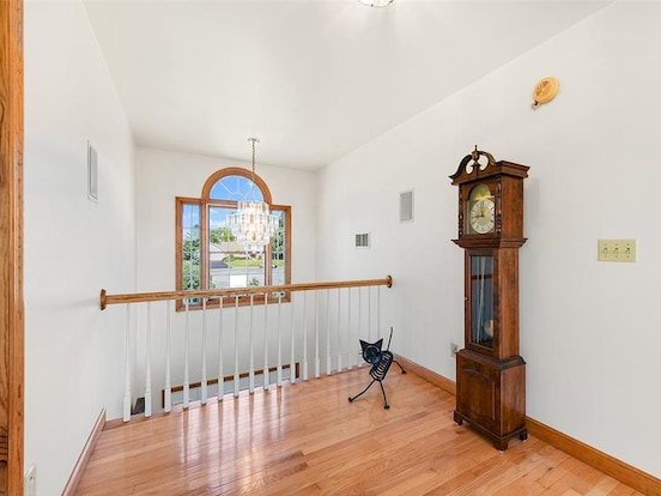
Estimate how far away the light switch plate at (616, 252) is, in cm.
173.5
